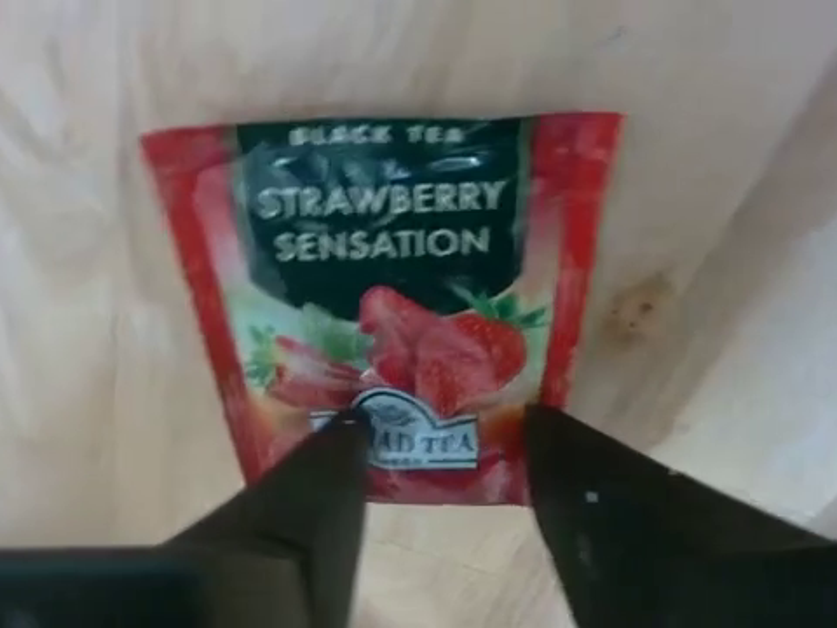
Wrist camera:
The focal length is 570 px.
For alignment with the strawberry packet at 387,286, the direction of travel is left.
